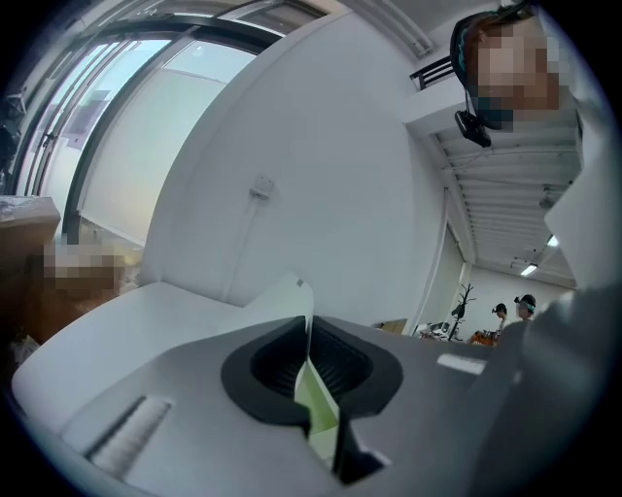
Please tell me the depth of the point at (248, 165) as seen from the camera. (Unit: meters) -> Close to 0.534 meters.
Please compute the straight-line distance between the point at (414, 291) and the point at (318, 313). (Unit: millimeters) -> My estimate is 1186 millimeters.
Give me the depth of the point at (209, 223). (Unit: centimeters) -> Roughly 50.1 centimeters from the viewpoint.
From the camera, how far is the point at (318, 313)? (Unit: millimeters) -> Approximately 765 millimeters.
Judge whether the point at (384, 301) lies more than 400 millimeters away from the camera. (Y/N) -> Y
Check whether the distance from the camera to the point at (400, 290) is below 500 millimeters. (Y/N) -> N
